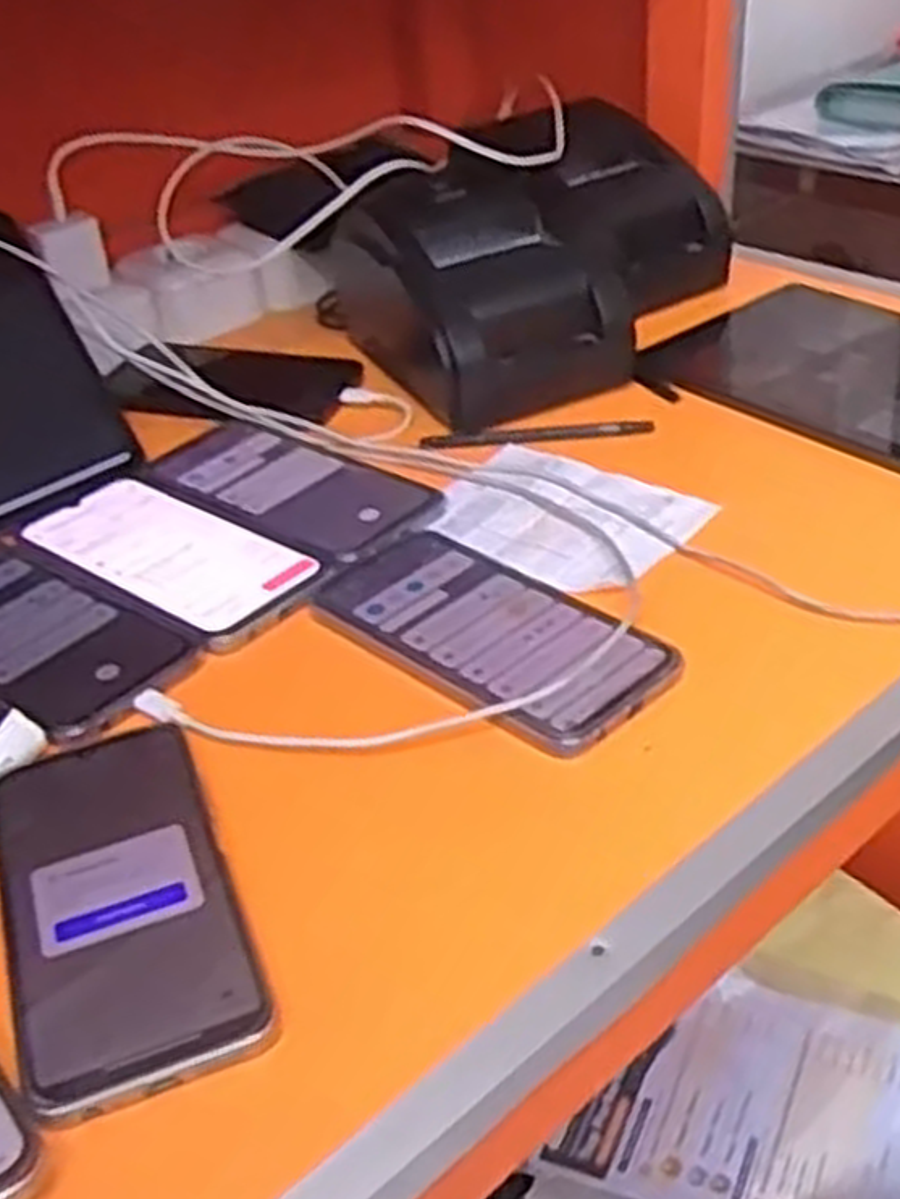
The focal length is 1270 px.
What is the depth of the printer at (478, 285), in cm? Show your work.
Opposite edges: (370, 191), (603, 392)
True size parallel to the image plane ≈ 19.6 cm
Size in the image = √((603 − 370)² + (392 − 191)²) = 308 px
Depth = focal length × true size / size in the image = 1270 × 19.6 / 308 = 80.8 cm
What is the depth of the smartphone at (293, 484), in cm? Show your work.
Opposite edges: (148, 467), (440, 502)
True size parallel to the image plane ≈ 16.1 cm
Size in the image = √((440 − 148)² + (502 − 467)²) = 294 px
Depth = focal length × true size / size in the image = 1270 × 16.1 / 294 = 69.5 cm
